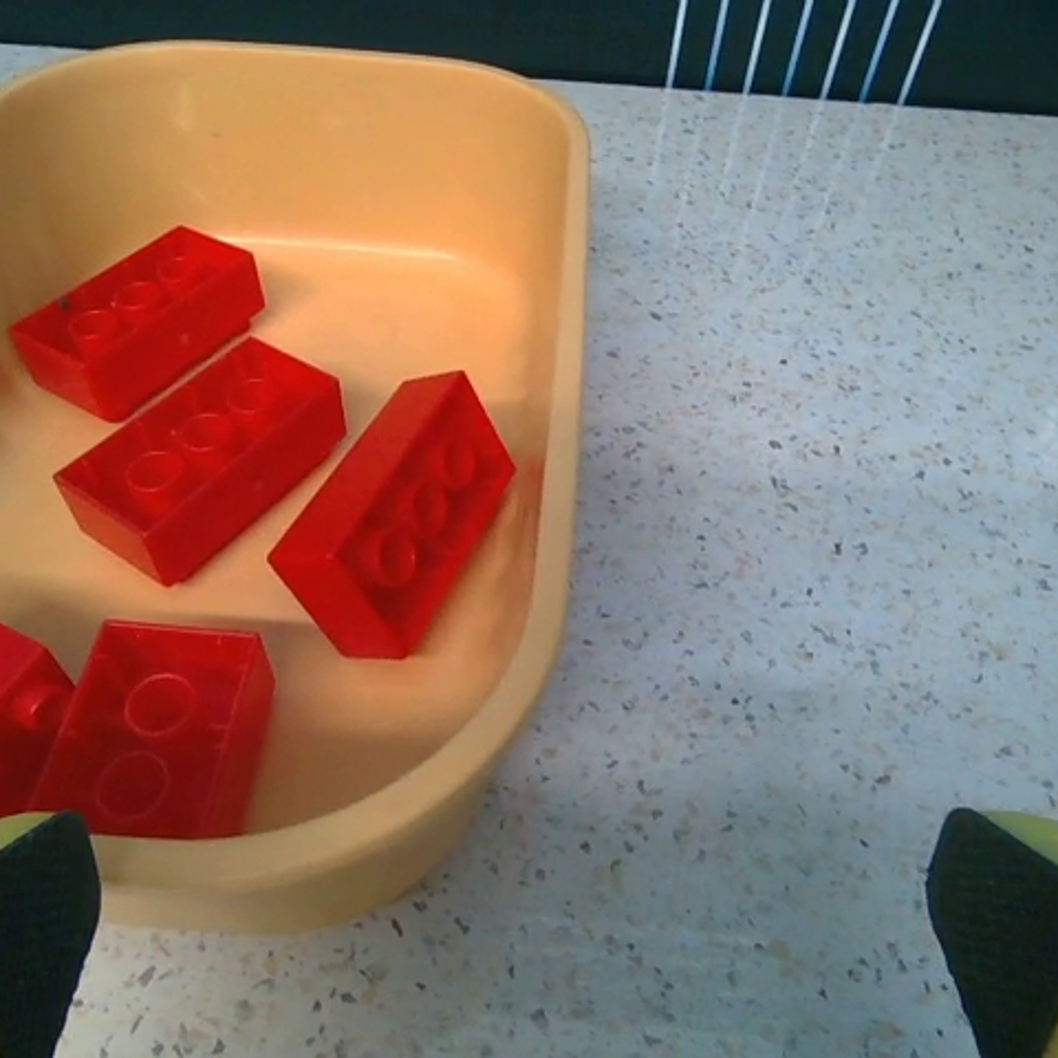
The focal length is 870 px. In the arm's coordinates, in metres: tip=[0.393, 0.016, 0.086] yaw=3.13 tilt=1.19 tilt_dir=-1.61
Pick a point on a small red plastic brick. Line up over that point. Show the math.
Small red plastic brick: pixel (111, 342)
Going straight down, the gripper lands at: (489, 1028)
Gap right in the picture: about -0.102 m
Gap up in the picture: about 0.154 m
Picture right, in the arm's axes = (cos(yaw), sin(yaw)) = (cos(3.13), sin(3.13)) = (-1.000, 0.012)
Picture up, in the arm's axes = (-sin(yaw), cos(yaw)) = (-0.012, -1.000)
Move = gap right * picture right + gap up * picture up = -0.102 * (-1.000, 0.012) + 0.154 * (-0.012, -1.000) = (0.100, -0.155) m
New position = tip + move = (0.393, 0.016) + (0.100, -0.155) = (0.493, -0.139) m
Distance to move = sqrt(0.100^2 + (-0.155)^2) = 0.184 m
Lined up before the move (within 0.02 m)? 0.184 >= 0.02, so no
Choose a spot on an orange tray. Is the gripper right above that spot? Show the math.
Orange tray: pixel (404, 197)
Going straight down, the gripper lands at: (489, 1028)
Gap right in the picture: about -0.030 m
Gap up in the picture: about 0.237 m
Picture right, in the arm's axes = (cos(yaw), sin(yaw)) = (cos(3.13), sin(3.13)) = (-1.000, 0.012)
Picture up, in the arm's axes = (-sin(yaw), cos(yaw)) = (-0.012, -1.000)
Move = gap right * picture right + gap up * picture up = -0.030 * (-1.000, 0.012) + 0.237 * (-0.012, -1.000) = (0.027, -0.237) m
New position = tip + move = (0.393, 0.016) + (0.027, -0.237) = (0.420, -0.221) m
Distance to move = sqrt(0.027^2 + (-0.237)^2) = 0.239 m
Lined up (within 0.02 m)? 0.239 >= 0.02, so no
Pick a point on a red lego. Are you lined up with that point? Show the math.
Red lego: pixel (179, 479)
Going straight down, the gripper lands at: (489, 1028)
Gap right in the picture: about -0.071 m
Gap up in the picture: about 0.103 m
Picture right, in the arm's axes = (cos(yaw), sin(yaw)) = (cos(3.13), sin(3.13)) = (-1.000, 0.012)
Picture up, in the arm's axes = (-sin(yaw), cos(yaw)) = (-0.012, -1.000)
Move = gap right * picture right + gap up * picture up = -0.071 * (-1.000, 0.012) + 0.103 * (-0.012, -1.000) = (0.070, -0.104) m
New position = tip + move = (0.393, 0.016) + (0.070, -0.104) = (0.463, -0.088) m
Distance to move = sqrt(0.070^2 + (-0.104)^2) = 0.125 m
Lined up (within 0.02 m)? 0.125 >= 0.02, so no
